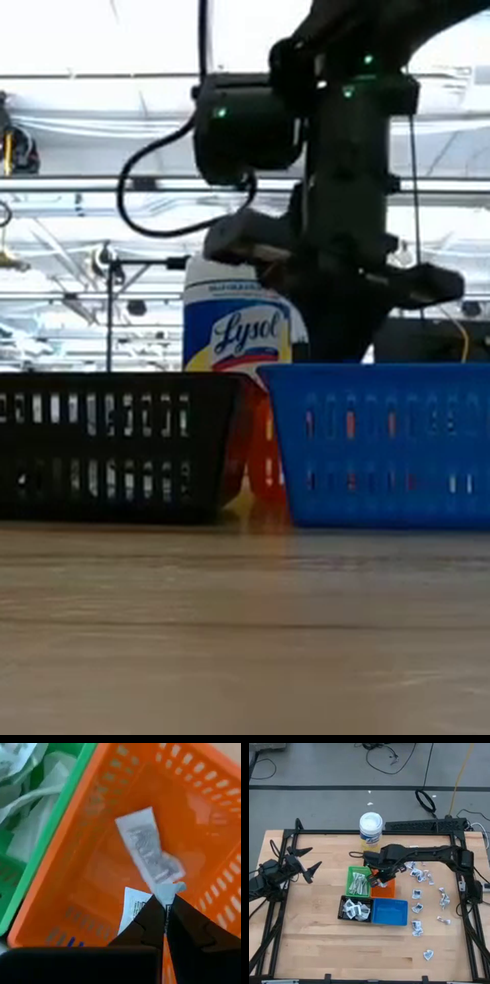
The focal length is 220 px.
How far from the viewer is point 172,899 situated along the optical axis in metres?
0.092

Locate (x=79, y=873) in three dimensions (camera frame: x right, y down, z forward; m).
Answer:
(-0.032, 0.008, 0.174)

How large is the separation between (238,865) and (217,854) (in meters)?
0.017

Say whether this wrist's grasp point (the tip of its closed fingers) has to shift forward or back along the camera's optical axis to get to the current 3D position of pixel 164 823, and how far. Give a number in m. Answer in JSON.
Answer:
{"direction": "forward", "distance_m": 0.045}

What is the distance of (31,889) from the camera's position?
12.5 cm

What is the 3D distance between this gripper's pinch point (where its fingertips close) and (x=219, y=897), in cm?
5.9

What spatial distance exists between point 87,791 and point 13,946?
107 millimetres

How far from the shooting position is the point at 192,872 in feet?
0.527

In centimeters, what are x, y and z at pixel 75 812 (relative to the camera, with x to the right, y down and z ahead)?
(-2.1, -2.4, 10.4)

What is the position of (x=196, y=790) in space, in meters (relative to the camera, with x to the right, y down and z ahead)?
(0.050, -0.048, 0.138)

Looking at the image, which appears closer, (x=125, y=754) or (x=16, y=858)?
(x=125, y=754)

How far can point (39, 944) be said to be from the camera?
145 mm

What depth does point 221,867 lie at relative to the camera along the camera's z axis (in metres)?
0.153

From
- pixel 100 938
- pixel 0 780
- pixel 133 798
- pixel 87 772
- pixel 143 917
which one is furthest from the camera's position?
pixel 100 938

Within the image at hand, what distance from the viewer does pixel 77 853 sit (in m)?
0.147

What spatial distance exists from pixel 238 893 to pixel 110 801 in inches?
3.91

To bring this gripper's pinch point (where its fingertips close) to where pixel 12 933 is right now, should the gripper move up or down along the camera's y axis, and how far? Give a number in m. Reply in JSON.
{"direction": "down", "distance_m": 0.024}

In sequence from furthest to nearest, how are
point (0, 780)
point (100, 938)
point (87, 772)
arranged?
point (100, 938) → point (0, 780) → point (87, 772)

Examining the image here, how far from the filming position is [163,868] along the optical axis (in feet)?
0.518

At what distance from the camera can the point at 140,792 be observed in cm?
14.8

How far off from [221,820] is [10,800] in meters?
0.135

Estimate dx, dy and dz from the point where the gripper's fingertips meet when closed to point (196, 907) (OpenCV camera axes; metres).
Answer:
(0.037, 0.015, 0.053)

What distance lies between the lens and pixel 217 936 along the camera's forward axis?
60mm

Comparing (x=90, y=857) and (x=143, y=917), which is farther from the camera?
(x=90, y=857)

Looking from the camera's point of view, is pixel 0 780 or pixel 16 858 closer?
pixel 0 780

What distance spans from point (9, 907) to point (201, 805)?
5.39 inches
